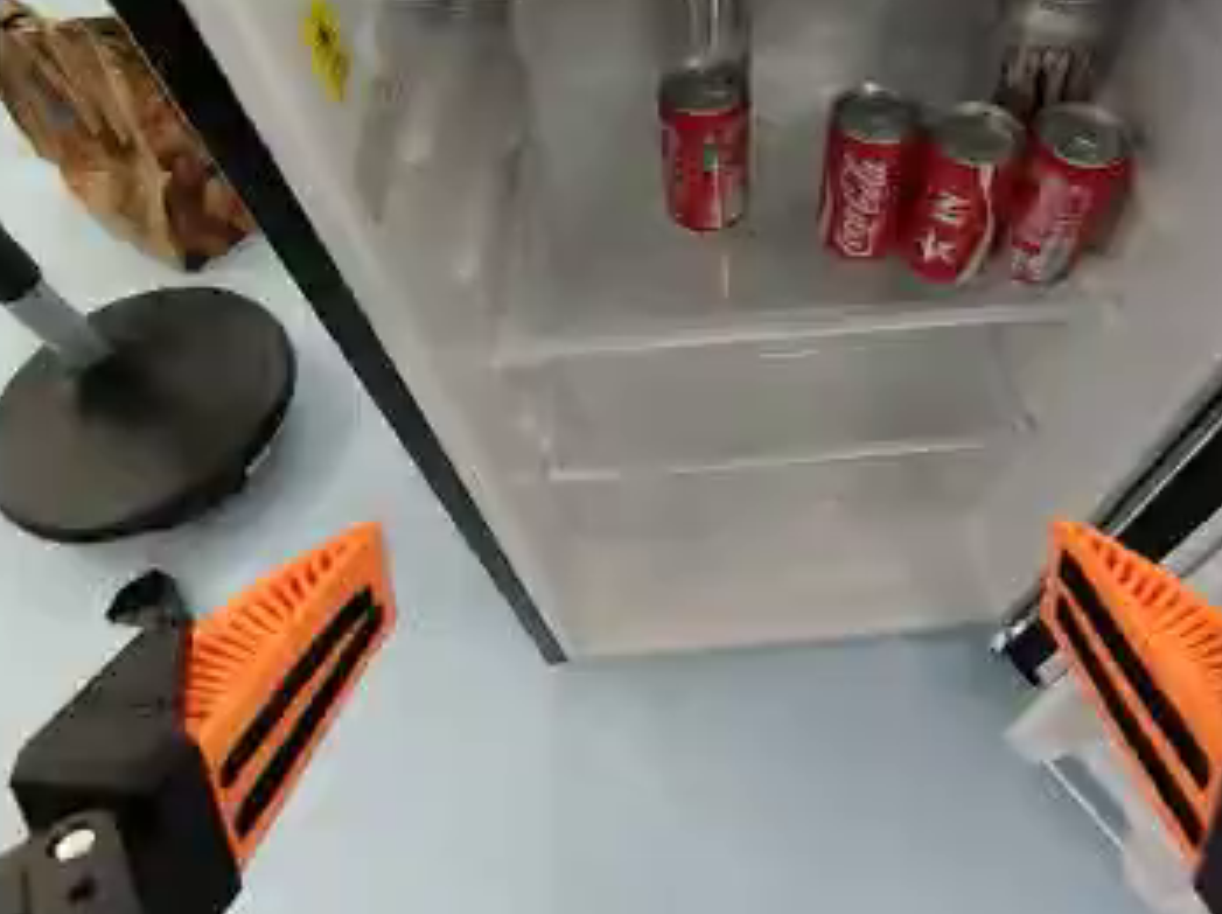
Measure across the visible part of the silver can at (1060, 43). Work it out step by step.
Real size ≈ 5.8 cm
Edge pixels: (1004, 38), (1105, 47)
Size in pixels = sqrt((1105 - 1004)^2 + (47 - 38)^2) = 101 px
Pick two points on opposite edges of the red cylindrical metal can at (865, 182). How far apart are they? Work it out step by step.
Real size ≈ 10.5 cm
Edge pixels: (858, 258), (875, 87)
Size in pixels = sqrt((875 - 858)^2 + (258 - 87)^2) = 172 px
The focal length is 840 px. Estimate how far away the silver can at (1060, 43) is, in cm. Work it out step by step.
Distance = focal length * real size / size in pixels = 840 * 5.8 / 101 = 48.2 cm
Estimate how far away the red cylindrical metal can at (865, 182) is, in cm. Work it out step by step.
Distance = focal length * real size / size in pixels = 840 * 10.5 / 172 = 51.3 cm
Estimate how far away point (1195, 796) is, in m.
0.125
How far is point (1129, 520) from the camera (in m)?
0.569
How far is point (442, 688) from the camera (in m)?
0.775
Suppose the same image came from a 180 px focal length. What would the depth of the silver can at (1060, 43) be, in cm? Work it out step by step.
Distance = focal length * real size / size in pixels = 180 * 5.8 / 101 = 10.3 cm
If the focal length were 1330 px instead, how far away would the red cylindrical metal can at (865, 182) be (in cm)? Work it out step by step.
Distance = focal length * real size / size in pixels = 1330 * 10.5 / 172 = 81.2 cm
